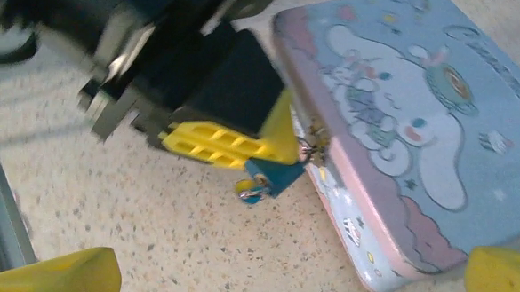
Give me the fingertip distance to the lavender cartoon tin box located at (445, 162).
11.6 centimetres
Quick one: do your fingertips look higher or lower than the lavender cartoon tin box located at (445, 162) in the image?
lower
